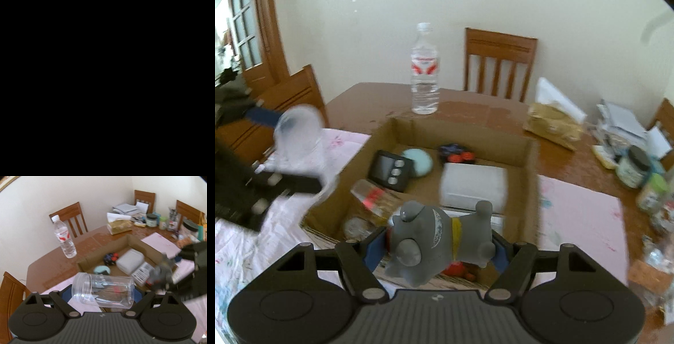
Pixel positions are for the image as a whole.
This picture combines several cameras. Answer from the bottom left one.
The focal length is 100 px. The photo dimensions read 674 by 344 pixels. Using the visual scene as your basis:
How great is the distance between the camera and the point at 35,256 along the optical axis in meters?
1.078

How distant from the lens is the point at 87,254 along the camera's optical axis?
46.2 cm

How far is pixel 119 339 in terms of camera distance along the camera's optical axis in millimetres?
37

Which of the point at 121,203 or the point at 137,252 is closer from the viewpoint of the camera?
the point at 137,252

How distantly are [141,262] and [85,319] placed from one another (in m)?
0.293

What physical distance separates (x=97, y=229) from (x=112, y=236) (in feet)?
0.486

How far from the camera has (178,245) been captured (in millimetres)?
369

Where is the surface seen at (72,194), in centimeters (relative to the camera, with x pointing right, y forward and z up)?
(-35.5, 88.2, 81.2)

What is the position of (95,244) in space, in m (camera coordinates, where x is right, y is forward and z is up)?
(-0.038, 0.510, 0.102)

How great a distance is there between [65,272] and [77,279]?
0.309 metres

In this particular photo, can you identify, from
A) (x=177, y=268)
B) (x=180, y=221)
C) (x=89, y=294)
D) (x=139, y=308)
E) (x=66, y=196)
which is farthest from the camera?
(x=66, y=196)

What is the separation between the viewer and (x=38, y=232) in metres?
0.947

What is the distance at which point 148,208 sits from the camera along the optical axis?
1.085 meters

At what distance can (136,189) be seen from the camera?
43.42 inches

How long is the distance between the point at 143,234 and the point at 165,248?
0.157 m

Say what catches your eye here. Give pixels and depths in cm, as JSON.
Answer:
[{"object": "open cardboard box", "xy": [142, 243], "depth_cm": 33.8}]

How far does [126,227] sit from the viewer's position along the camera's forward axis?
0.517 metres

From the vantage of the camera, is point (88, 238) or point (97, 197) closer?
point (88, 238)
